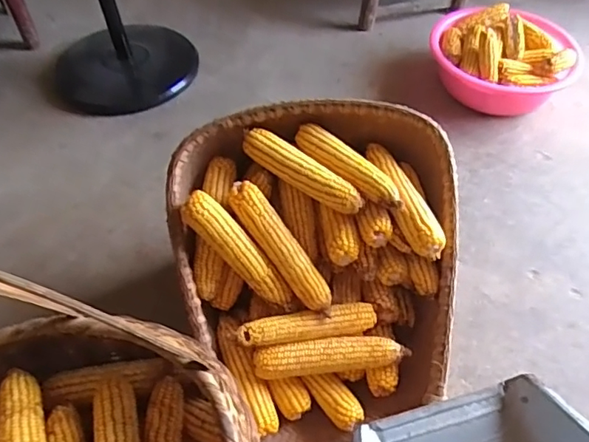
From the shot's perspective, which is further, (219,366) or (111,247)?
(111,247)

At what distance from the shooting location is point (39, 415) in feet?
2.091

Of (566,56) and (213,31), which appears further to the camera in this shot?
(213,31)

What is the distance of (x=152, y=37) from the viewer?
60.79 inches

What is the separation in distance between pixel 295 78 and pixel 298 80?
11mm

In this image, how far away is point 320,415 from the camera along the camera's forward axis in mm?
841

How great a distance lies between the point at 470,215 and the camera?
1.095 metres

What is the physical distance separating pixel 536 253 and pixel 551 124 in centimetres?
40.3

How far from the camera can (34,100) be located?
1.274m

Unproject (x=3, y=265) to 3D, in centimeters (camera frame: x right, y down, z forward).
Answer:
(-54.4, 8.4, 101.6)

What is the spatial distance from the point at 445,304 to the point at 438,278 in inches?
1.61

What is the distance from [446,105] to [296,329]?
0.838 metres

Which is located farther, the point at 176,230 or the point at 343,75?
the point at 343,75

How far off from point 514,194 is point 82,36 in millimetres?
1116

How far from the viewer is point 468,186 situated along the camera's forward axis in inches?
45.04

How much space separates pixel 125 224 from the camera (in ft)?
3.718

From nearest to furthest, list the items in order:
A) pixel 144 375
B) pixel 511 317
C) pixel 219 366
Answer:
pixel 219 366
pixel 144 375
pixel 511 317

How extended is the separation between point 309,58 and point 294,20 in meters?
0.193

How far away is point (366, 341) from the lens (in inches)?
31.23

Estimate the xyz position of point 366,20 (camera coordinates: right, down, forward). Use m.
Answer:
(0.205, -0.567, 1.486)

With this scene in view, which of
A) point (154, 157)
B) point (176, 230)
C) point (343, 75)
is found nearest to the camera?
point (176, 230)

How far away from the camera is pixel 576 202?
3.708 ft

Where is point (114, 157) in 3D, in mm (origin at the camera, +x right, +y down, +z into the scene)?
(-379, -135, 1132)
